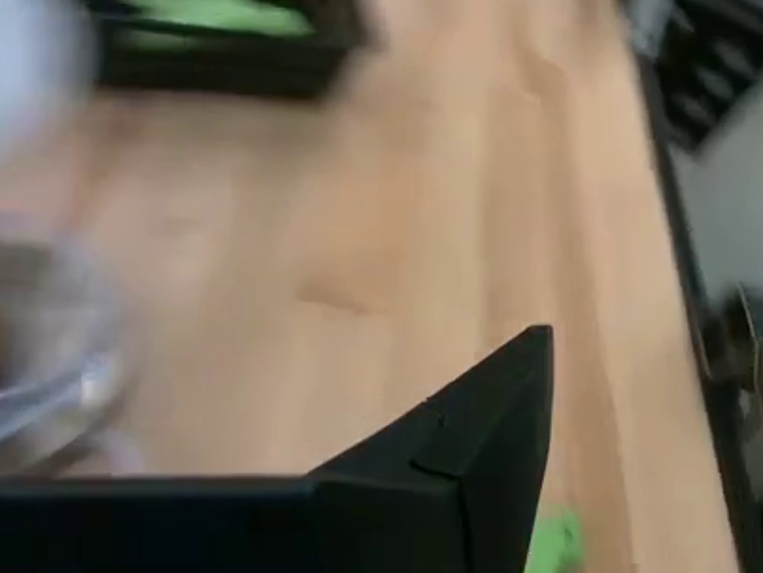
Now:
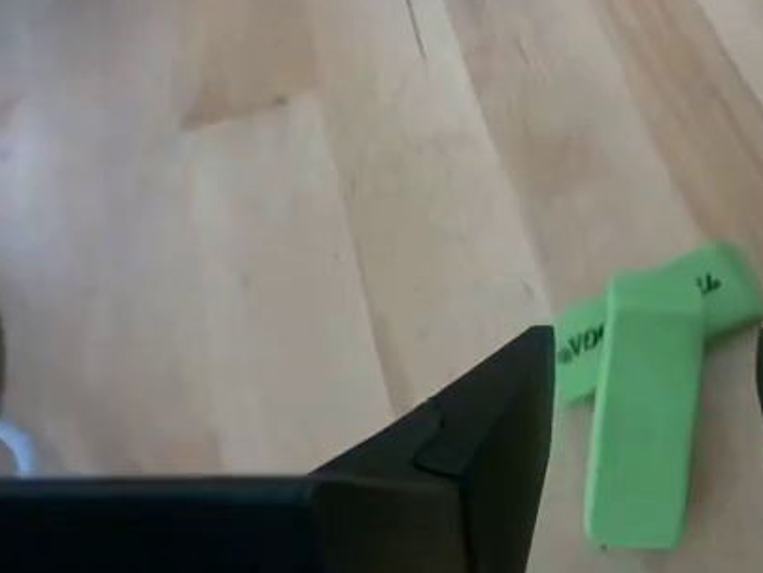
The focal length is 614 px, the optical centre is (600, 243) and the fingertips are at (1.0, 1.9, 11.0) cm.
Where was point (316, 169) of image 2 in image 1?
[372, 363]
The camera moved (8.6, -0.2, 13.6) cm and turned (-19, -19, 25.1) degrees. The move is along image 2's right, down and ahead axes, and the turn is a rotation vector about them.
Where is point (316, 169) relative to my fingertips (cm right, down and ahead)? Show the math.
In image 1: (372, 363)
Lens distortion: small
Corrected for the turn = (372, 363) rotated by (19, 19, -25.1) degrees = (607, 197)
Shift in x = 607 - 316 = 291 px
Pixels from centre = 607 - 600 = 7 px
Depth = (focal length * move right - pixels from centre * move ahead) / shift = (614 * 8.6 - 7 * 13.6) / 291 = (5280.4 - 95.2) / 291 = 5185.2 / 291 = 17.8 cm
Right of the camera = (x - centre x) * depth / focal length = (316 - 600) * 17.8 / 614 = -8.2 cm
Down from the camera = (y - centre y) * depth / focal length = (169 - 243) * 17.8 / 614 = -2.1 cm
From the fingertips = (right, down, depth) - fingertips = (-8.2, -2.1, 17.8) - (1.0, 1.9, 11.0) = (-9.2, -4.0, 6.8) cm
Between the fingers? no
